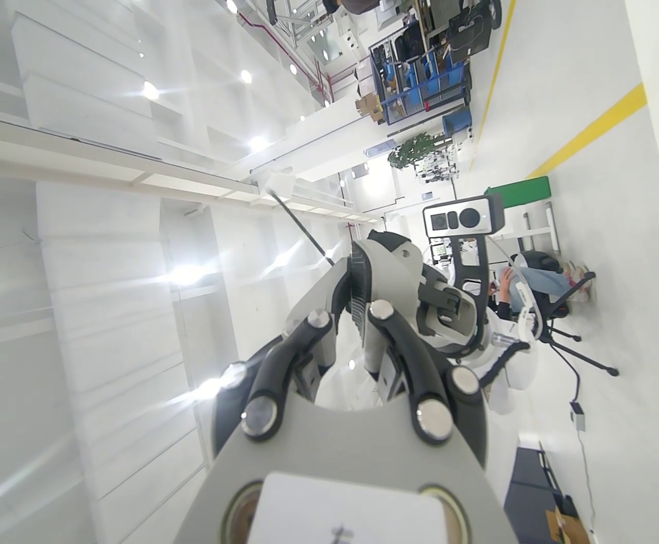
Prompt: What depth does the camera see the spot at column 156, row 49 at? (Unit: feet)
Response: 12.3 feet

Prompt: Which one is closer to the lens, the spot at column 277, row 400 or the spot at column 122, row 387, in this image?
Response: the spot at column 277, row 400

Prompt: Pick the nearer of the spot at column 133, row 76 and the spot at column 537, row 43.
Response: the spot at column 537, row 43

Prompt: Could you estimate how far the spot at column 293, row 97 is from the camera? (Unit: feet)
Response: 19.5 feet

